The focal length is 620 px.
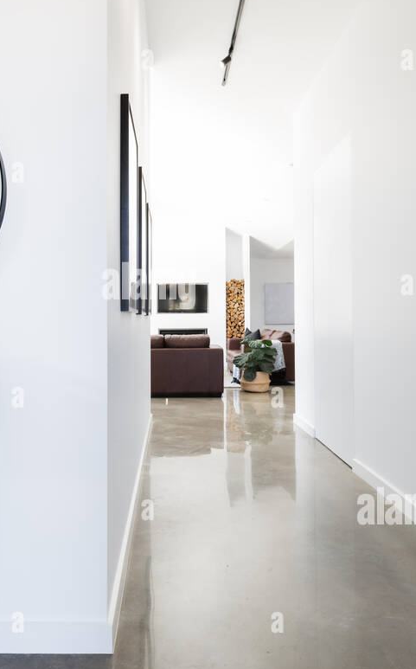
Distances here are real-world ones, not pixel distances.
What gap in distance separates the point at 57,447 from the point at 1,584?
0.45 metres

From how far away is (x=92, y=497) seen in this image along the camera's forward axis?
6.19ft

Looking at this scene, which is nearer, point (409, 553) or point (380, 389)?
point (409, 553)

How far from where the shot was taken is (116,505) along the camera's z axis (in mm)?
2250

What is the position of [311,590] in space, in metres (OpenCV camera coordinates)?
(0.38, 0.96, 2.39)

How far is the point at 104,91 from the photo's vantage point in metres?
1.88

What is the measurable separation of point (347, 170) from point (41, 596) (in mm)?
3487

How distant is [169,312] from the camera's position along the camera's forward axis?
12.0 meters

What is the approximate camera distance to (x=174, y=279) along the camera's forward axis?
39.7 ft

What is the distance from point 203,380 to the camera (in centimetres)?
818

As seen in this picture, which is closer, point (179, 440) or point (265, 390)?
point (179, 440)

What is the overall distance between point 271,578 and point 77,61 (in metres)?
2.01

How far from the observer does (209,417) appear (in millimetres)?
6564

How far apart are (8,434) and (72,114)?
1.01m

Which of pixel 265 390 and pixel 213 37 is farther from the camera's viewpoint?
pixel 265 390

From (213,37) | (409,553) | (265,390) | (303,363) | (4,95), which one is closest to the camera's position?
(4,95)

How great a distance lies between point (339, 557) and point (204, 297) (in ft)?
30.9

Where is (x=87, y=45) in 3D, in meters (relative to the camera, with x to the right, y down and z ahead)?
(-0.37, -0.89, 1.87)

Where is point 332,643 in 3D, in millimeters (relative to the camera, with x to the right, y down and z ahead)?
(385, 968, 2005)

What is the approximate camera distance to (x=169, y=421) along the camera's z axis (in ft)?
20.4

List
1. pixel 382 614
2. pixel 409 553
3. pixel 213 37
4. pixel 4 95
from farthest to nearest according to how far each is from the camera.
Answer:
pixel 213 37 → pixel 409 553 → pixel 382 614 → pixel 4 95

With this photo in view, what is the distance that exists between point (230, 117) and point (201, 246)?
212 inches

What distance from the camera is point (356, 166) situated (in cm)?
414
